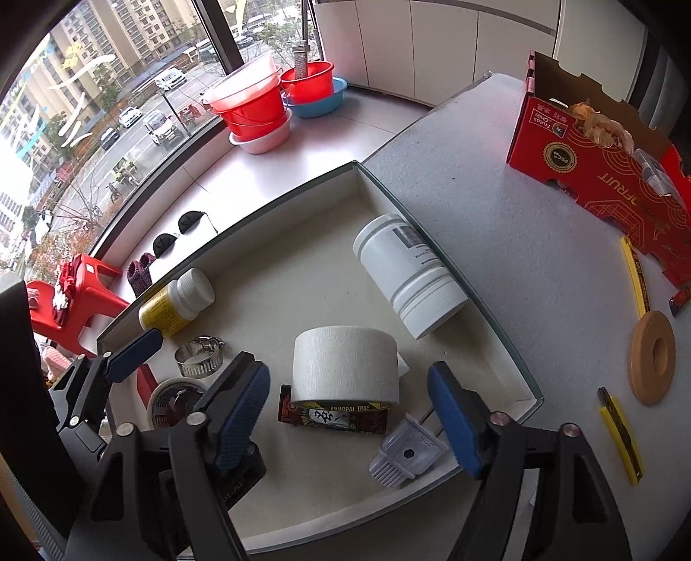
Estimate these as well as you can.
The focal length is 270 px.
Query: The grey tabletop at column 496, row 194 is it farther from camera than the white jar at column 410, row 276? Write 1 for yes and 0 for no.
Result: 1
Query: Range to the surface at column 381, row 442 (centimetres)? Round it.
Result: 14 centimetres.
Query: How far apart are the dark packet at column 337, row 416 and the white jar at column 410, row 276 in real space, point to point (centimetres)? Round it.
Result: 9 centimetres.
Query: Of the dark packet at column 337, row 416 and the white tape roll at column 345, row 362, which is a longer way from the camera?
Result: The dark packet.
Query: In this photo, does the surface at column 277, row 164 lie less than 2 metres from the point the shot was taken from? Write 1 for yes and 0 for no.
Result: 1
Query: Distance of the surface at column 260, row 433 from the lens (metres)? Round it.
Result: 0.15 metres.
